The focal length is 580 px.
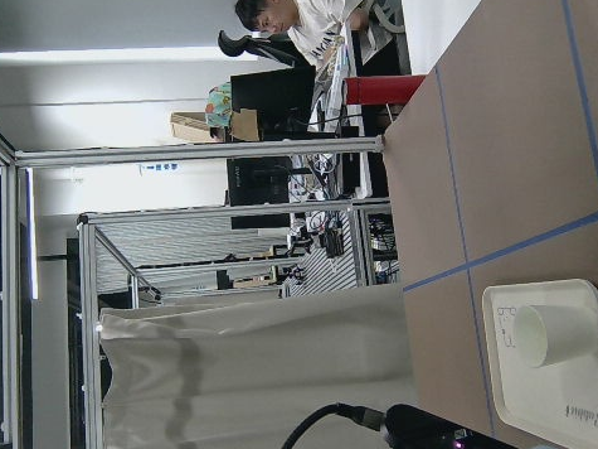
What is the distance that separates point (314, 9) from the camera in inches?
103.12

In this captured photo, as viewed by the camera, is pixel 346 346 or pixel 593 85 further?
pixel 346 346

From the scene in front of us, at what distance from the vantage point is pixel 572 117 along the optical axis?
73.2 centimetres

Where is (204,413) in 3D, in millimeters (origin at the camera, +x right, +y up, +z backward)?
(-311, -621, -1901)

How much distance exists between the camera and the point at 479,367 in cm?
104.1

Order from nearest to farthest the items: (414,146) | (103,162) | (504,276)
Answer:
(504,276) → (414,146) → (103,162)

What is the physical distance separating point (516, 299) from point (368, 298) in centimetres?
111.1

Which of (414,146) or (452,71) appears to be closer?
(452,71)

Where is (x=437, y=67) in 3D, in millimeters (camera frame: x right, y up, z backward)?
(271, 306, -1147)

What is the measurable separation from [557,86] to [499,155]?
0.179 m

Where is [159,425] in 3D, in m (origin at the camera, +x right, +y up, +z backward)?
(-0.454, -0.654, -1.877)

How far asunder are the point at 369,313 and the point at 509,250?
1.119 meters

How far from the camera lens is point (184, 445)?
186.3 centimetres

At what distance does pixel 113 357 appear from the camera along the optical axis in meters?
1.913

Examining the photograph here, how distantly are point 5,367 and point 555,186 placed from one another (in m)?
1.182

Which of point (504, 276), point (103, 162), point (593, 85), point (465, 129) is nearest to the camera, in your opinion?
point (593, 85)

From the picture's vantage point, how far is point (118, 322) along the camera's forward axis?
6.311ft

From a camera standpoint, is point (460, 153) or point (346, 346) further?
point (346, 346)

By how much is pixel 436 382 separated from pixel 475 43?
27.84 inches

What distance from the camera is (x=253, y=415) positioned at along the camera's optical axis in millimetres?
1901

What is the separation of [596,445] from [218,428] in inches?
54.68

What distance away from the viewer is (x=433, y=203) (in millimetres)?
1206

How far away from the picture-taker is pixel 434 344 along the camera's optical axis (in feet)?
4.122
